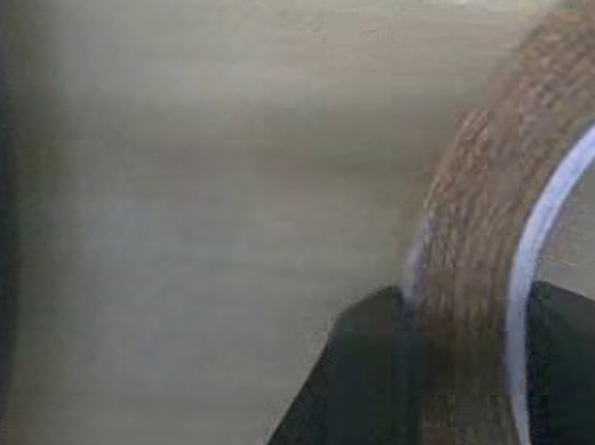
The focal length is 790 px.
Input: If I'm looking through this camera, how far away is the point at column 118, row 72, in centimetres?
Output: 10.5 cm.
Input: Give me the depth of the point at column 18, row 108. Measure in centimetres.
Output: 10.5 cm.
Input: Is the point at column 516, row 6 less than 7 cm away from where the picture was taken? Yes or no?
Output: No.
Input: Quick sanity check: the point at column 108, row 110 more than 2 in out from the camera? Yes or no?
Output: Yes.
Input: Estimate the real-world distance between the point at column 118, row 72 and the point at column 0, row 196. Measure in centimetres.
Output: 2.1 cm.
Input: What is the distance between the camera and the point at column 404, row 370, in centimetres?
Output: 7.4 cm.
